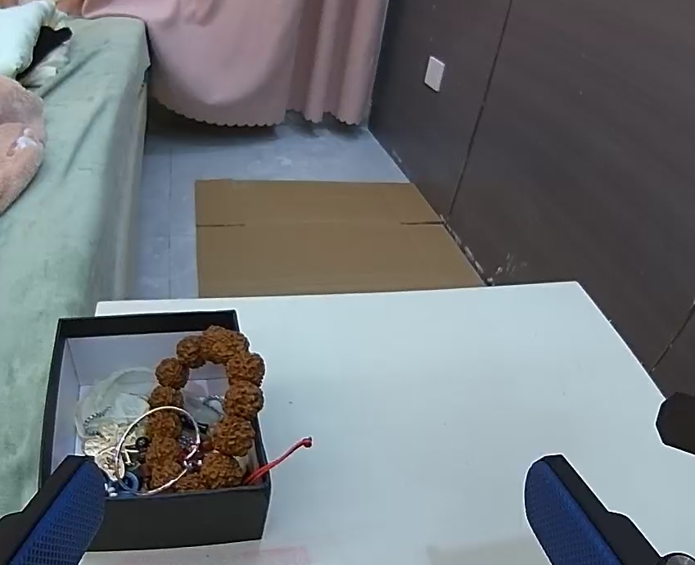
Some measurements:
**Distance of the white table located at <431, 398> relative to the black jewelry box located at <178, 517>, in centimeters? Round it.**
19 cm

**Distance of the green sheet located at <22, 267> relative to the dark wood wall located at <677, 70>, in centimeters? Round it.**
89 cm

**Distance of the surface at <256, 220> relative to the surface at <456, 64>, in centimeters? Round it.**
67 cm

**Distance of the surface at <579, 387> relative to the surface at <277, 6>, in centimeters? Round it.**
137 cm

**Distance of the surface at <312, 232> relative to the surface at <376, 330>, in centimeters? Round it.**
89 cm

